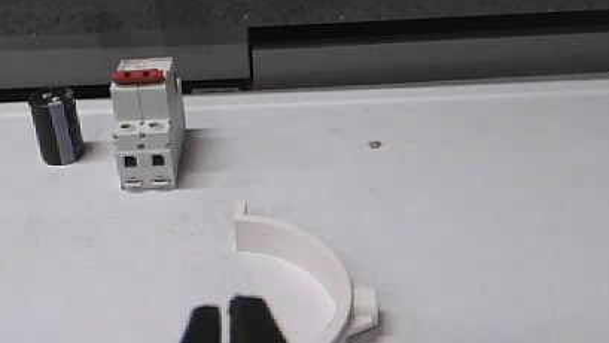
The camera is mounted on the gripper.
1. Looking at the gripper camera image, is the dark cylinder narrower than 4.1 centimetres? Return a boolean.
True
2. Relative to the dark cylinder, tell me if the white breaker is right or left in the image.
right
